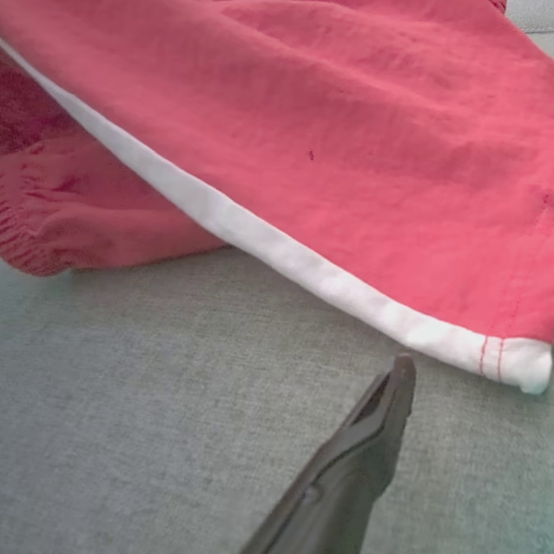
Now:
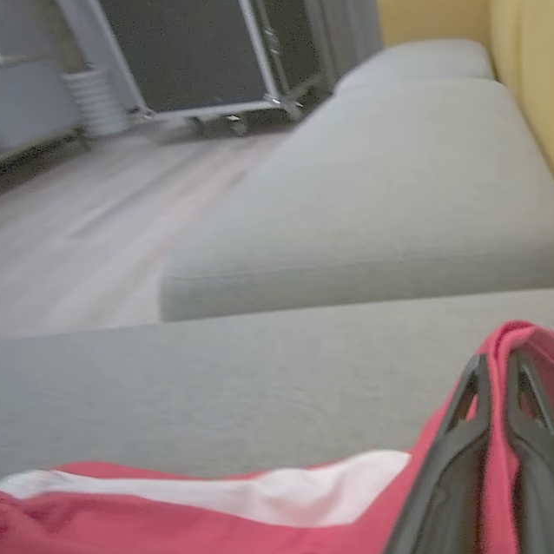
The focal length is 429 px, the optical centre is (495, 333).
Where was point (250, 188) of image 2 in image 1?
out of view
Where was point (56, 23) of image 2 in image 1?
out of view
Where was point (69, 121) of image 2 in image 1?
out of view
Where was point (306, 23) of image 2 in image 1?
out of view
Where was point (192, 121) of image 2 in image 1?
out of view
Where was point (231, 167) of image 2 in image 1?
hidden
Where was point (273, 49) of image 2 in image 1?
out of view
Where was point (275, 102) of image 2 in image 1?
out of view
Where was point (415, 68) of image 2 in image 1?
out of view
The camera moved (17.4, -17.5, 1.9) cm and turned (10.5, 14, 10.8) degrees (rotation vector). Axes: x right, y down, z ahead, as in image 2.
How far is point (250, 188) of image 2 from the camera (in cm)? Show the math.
Match in image 1: out of view, so can't triangulate
Depth ≈ 66.4 cm
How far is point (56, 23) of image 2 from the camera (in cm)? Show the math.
Match in image 1: out of view, so can't triangulate
Depth ≈ 221.8 cm
